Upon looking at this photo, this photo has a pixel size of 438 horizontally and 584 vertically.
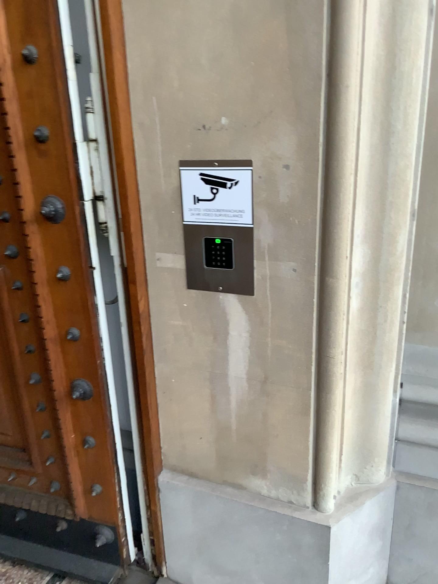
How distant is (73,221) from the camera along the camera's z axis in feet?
4.38

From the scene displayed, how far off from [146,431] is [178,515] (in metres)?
0.32

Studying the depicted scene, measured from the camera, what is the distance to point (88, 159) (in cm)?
137

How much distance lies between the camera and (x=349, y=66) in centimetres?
105

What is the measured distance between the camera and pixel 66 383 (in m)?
1.52

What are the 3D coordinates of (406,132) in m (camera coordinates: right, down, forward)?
(0.46, -0.38, 1.19)

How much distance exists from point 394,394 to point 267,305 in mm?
567

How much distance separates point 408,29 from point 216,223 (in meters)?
0.63

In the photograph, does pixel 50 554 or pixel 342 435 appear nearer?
pixel 342 435

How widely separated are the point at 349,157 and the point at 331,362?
516 mm

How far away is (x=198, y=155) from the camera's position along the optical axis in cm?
123

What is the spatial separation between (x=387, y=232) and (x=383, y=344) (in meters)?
0.33

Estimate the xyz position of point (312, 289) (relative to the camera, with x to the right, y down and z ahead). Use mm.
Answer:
(237, 10, 1217)

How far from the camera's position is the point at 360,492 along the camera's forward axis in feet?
4.88

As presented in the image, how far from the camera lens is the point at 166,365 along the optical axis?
1.49 m

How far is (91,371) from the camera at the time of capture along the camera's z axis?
1.49 meters

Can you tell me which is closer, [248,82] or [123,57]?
[248,82]

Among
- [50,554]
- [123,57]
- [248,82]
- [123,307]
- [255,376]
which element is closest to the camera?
[248,82]

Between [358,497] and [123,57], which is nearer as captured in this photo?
[123,57]

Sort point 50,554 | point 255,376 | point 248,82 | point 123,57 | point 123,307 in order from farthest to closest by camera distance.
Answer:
point 50,554, point 123,307, point 255,376, point 123,57, point 248,82

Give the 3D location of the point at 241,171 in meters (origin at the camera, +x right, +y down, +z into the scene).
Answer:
(0.06, -0.28, 1.19)

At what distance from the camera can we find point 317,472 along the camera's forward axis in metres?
1.40

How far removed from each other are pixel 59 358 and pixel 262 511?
77 centimetres
